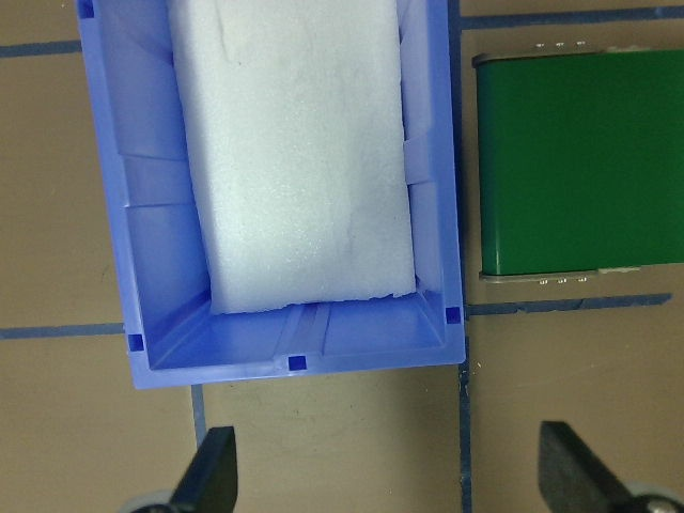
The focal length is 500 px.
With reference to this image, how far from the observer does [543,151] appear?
345 millimetres

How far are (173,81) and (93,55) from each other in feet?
0.352

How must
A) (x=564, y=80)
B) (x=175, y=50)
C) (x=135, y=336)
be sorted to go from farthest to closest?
(x=175, y=50) → (x=564, y=80) → (x=135, y=336)

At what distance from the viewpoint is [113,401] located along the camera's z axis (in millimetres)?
448

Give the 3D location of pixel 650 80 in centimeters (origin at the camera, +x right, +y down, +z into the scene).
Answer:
(20.9, -12.2, 33.8)

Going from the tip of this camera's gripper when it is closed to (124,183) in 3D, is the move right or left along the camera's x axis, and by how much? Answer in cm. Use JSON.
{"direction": "left", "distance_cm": 13.9}

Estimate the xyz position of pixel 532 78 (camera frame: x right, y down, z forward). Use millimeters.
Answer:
(128, -123, 338)

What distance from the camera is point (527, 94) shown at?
33.9cm

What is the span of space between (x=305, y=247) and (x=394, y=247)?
0.235 feet

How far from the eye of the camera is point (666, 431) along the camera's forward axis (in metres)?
0.448

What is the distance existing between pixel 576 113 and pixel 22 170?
1.447 ft

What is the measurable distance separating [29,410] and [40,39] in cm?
32.5

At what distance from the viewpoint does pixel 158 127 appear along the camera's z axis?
34.3cm

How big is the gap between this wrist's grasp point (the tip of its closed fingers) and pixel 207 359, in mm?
178

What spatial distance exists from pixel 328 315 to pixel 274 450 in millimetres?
162

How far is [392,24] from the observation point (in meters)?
0.373

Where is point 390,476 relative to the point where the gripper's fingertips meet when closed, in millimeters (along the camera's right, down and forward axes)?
(30, 143, 296)

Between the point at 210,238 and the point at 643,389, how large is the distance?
0.401 m

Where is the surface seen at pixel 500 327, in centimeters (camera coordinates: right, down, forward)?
(13.7, 6.1, 43.6)

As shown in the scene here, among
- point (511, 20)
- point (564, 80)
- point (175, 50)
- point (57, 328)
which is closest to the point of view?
point (564, 80)

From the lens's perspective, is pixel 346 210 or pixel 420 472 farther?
pixel 420 472

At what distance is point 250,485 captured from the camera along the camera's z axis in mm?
459

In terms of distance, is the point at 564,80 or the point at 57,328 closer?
the point at 564,80

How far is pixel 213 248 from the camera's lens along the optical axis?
0.394m

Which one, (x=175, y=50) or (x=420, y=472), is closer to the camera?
(x=175, y=50)

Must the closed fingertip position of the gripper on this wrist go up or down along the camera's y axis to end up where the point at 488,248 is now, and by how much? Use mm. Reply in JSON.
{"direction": "up", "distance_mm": 65}

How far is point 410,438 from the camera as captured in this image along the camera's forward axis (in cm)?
45.1
